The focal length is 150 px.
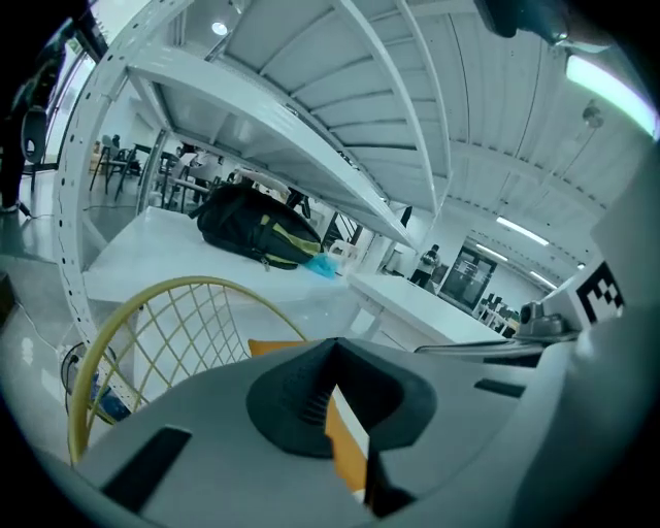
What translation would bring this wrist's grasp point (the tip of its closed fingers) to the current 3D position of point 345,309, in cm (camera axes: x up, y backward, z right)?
(-9.1, -35.3, 3.6)

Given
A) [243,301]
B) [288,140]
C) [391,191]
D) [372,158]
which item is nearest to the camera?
[288,140]

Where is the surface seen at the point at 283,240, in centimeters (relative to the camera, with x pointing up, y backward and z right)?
(7.1, -48.3, -15.5)

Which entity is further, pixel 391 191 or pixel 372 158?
pixel 391 191

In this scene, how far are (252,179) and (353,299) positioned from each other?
2.816 feet

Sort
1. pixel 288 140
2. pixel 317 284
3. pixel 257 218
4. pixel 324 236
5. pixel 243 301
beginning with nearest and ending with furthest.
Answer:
pixel 288 140 → pixel 243 301 → pixel 257 218 → pixel 317 284 → pixel 324 236

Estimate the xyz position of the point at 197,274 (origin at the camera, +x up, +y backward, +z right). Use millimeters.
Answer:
(-26, -280, -294)

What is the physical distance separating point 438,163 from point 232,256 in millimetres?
1745

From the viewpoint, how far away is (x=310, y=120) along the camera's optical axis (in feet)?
2.397

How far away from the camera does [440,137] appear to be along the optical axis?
830 mm

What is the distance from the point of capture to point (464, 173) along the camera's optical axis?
2.139 meters

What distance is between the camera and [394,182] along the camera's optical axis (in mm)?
1194

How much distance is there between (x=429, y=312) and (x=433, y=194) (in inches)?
42.05

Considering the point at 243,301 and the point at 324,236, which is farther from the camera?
the point at 324,236

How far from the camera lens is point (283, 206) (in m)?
0.499

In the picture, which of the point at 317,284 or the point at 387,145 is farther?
the point at 387,145

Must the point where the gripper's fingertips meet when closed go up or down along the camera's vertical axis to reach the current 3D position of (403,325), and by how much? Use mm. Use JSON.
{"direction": "down", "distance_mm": 100}

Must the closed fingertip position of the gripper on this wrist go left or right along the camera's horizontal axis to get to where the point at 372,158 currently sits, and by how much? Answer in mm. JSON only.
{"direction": "right", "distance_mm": 287}

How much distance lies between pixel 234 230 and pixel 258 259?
0.394 ft

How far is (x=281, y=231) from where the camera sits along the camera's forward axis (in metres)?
0.483

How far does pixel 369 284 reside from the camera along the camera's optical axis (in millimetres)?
414

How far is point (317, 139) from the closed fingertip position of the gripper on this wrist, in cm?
35.7

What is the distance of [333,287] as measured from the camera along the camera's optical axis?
608 mm

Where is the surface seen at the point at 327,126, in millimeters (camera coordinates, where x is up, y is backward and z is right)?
(867, -800, -27)

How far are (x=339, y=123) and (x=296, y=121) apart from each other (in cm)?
74.5

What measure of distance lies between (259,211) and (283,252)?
5.83 inches

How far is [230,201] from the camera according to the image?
37.9 cm
